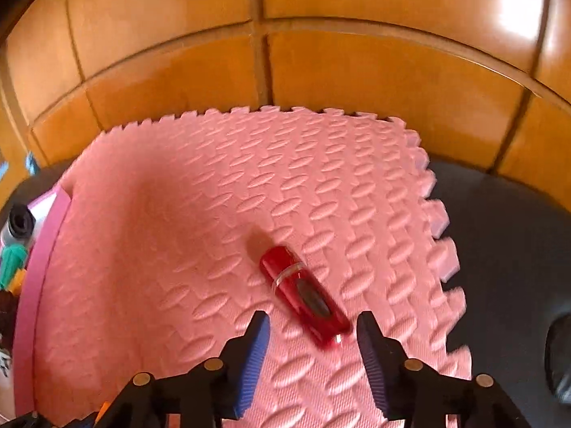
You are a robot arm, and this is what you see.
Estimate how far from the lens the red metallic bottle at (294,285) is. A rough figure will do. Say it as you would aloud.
one hundred thirty-eight millimetres
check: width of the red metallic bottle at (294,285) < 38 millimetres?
yes
